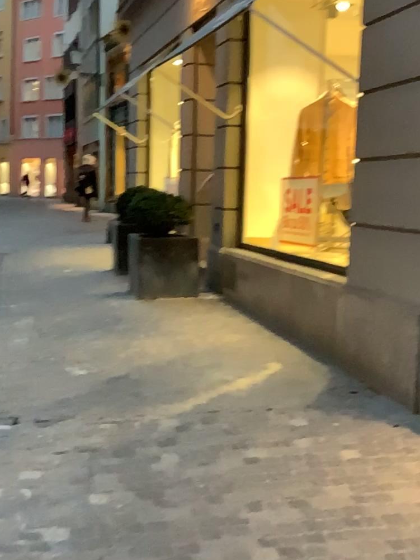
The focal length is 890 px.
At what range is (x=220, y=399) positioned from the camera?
482 centimetres

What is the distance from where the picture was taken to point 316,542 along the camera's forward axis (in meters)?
3.04

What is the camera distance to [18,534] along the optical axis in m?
3.07

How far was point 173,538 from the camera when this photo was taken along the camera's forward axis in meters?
3.07

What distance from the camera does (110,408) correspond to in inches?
182
